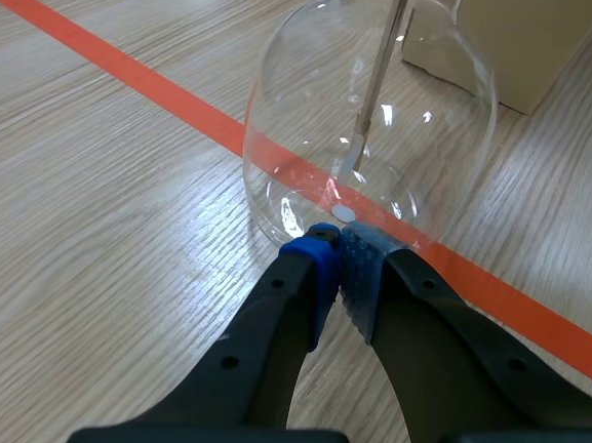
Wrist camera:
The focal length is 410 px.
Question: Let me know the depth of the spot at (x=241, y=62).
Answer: Close to 10.3 inches.

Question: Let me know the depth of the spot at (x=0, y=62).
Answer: Close to 9.6 inches.

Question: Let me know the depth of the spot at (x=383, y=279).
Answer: Close to 4.0 inches.

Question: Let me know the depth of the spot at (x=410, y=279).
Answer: Close to 3.6 inches.

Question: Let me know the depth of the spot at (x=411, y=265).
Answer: Close to 3.8 inches.

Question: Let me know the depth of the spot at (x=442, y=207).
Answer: Close to 8.0 inches.

